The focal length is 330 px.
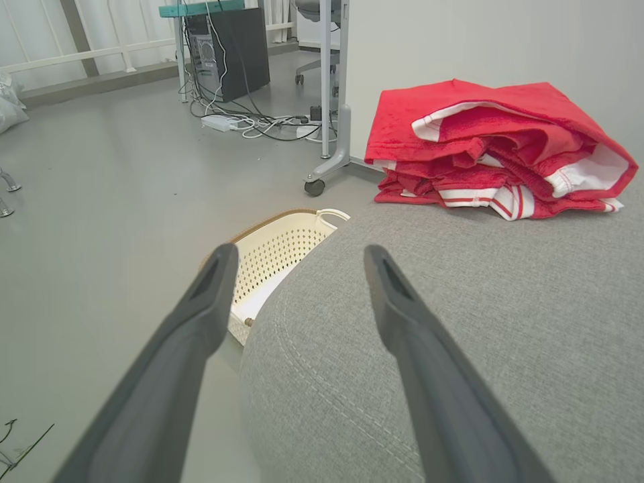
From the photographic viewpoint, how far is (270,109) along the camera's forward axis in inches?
68.32

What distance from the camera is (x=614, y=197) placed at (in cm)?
32.0

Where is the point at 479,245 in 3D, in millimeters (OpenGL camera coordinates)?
(134, -4, -285)

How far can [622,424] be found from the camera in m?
0.176

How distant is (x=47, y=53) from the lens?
6.472ft

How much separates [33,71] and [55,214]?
1.659 meters

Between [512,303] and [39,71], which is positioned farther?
[39,71]

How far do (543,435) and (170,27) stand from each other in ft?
9.891

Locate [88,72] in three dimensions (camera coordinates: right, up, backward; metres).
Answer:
(-1.657, 1.198, -2.192)

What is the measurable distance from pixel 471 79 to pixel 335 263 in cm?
70.0

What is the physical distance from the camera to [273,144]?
1.390 metres

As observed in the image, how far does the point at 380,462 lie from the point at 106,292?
2.678 feet

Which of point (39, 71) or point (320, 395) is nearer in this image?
point (320, 395)

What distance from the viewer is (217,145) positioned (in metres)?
1.424

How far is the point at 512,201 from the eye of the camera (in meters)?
0.306

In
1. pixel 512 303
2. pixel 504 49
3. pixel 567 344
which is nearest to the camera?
pixel 567 344

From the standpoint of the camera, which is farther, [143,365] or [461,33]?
[461,33]

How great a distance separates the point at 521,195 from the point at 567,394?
0.179 m

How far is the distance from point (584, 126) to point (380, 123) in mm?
179

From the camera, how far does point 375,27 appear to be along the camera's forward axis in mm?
840

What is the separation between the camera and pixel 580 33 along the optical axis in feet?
1.963

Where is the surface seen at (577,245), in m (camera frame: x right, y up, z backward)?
(0.210, -0.003, -0.273)

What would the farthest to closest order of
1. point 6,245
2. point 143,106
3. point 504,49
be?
point 143,106
point 6,245
point 504,49
